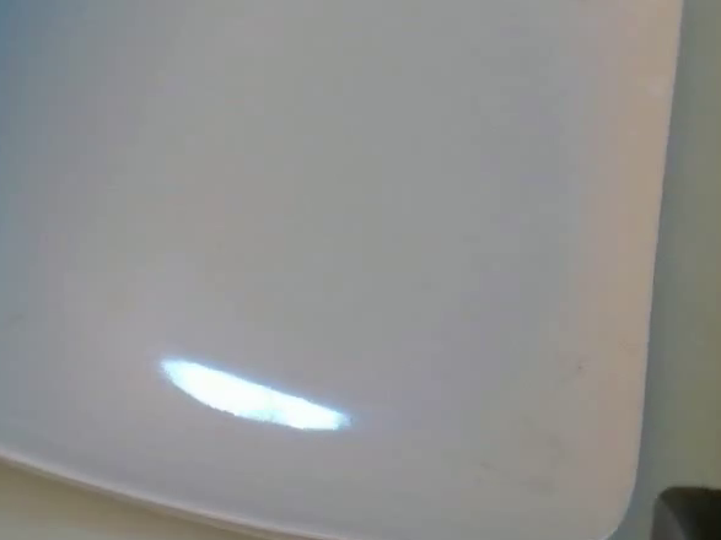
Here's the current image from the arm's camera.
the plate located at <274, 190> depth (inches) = 12.9
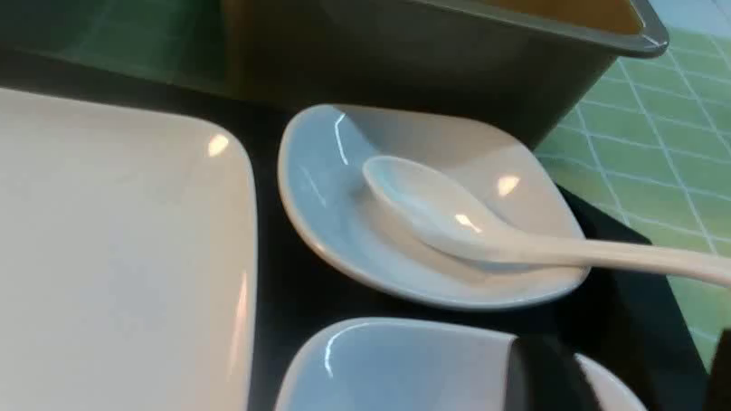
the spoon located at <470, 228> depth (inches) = 13.7
